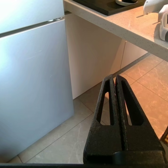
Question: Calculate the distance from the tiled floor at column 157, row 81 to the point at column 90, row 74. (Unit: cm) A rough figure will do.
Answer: From the tiled floor at column 157, row 81 to the point at column 90, row 74 it is 82 centimetres.

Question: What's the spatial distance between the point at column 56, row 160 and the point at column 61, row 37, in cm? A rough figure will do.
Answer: Straight-line distance, the point at column 56, row 160 to the point at column 61, row 37: 80 centimetres.

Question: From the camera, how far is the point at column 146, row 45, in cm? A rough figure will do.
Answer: The distance from the camera to the point at column 146, row 45 is 48 centimetres.

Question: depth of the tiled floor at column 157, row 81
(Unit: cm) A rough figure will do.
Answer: Looking through the camera, the tiled floor at column 157, row 81 is about 157 centimetres away.

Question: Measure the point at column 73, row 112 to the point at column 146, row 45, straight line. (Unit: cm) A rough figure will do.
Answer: The direct distance between the point at column 73, row 112 and the point at column 146, row 45 works out to 87 centimetres.

